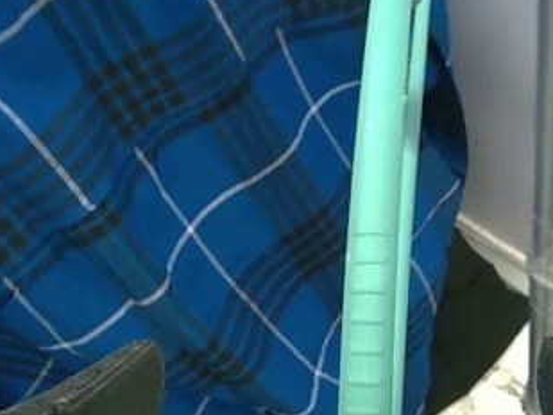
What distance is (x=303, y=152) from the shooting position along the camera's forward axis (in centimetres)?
43.8

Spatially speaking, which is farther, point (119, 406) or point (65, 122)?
point (65, 122)

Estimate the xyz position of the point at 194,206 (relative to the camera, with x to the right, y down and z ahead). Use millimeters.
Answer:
(-46, 0, 419)

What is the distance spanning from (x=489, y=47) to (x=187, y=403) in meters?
0.349

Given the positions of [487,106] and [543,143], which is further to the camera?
[487,106]

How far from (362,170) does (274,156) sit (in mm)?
287

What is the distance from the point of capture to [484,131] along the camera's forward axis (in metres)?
0.613

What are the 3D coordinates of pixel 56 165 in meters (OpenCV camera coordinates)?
(-0.103, -0.019, 0.357)

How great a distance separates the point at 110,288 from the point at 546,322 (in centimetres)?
23.9

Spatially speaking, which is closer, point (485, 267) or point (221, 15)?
point (221, 15)

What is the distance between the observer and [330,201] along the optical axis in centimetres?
45.8

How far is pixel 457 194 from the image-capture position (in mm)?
546

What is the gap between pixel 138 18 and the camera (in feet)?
1.198

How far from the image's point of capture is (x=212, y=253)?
42.7 centimetres

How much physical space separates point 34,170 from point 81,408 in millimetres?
262

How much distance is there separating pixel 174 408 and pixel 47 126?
0.211 meters

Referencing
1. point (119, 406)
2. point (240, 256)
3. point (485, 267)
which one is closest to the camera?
point (119, 406)

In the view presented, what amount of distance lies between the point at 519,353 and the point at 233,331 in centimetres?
30.4

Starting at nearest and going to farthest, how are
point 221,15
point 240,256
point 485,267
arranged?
point 221,15 → point 240,256 → point 485,267

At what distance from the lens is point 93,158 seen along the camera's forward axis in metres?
0.369

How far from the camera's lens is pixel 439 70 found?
480 millimetres

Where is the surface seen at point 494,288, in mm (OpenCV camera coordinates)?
(204, 76, 637)

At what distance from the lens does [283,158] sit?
432mm
